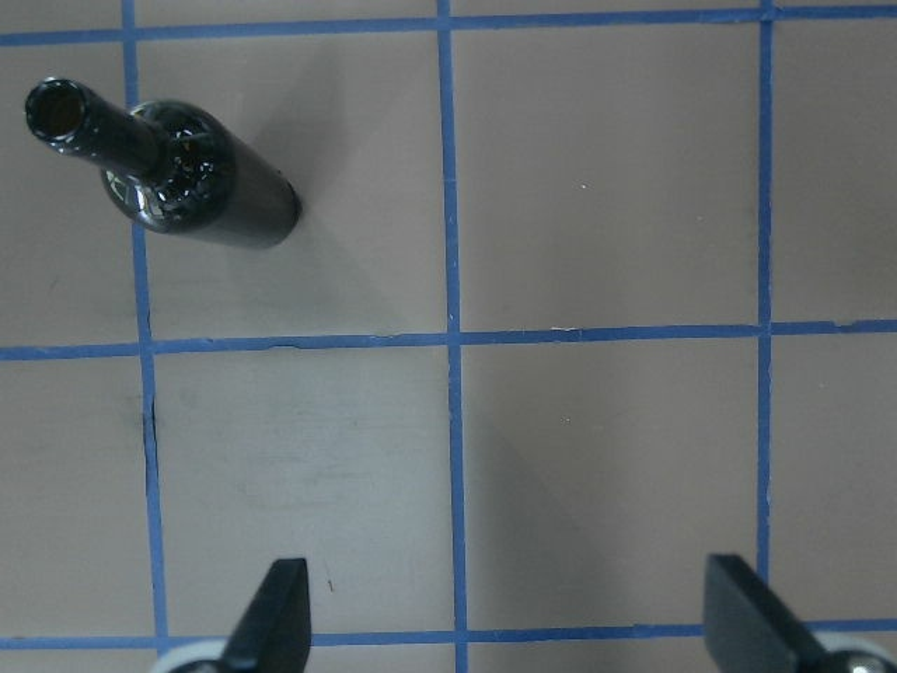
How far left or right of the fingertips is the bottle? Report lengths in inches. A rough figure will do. 6 inches left, approximately.
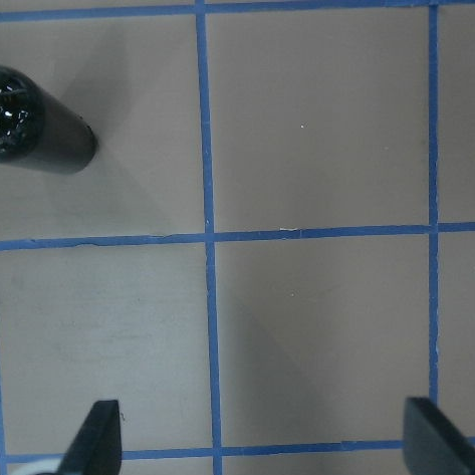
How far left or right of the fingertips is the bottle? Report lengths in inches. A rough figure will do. 6 inches left, approximately.
